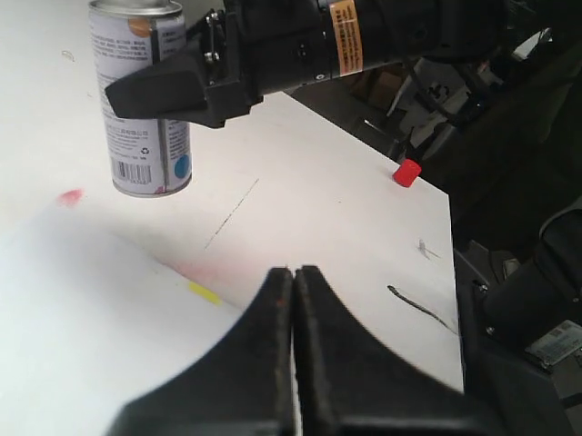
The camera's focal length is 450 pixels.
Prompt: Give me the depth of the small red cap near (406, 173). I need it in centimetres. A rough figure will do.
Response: 74 cm

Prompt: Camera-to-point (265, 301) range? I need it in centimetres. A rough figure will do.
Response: 10 cm

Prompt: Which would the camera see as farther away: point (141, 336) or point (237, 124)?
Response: Point (237, 124)

